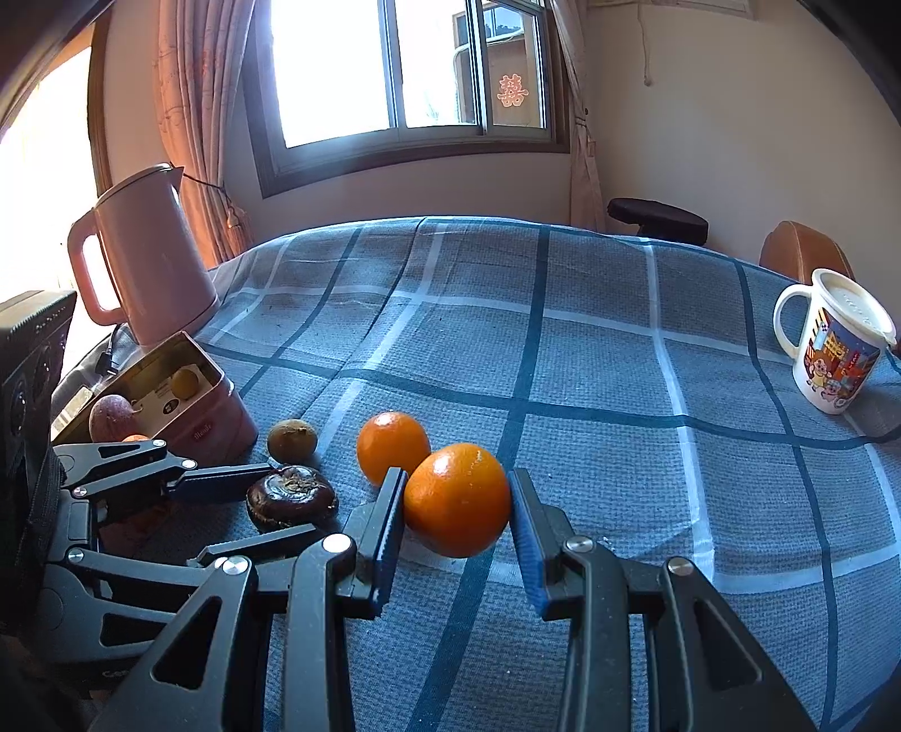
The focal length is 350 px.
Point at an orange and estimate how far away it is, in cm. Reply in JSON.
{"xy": [458, 494], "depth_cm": 9.7}
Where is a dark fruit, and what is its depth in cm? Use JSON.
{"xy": [295, 494], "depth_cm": 13.2}
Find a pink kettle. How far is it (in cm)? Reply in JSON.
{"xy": [167, 298], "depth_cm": 30.5}
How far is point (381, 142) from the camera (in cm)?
109.2
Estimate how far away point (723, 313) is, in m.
0.24
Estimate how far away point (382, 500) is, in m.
0.10
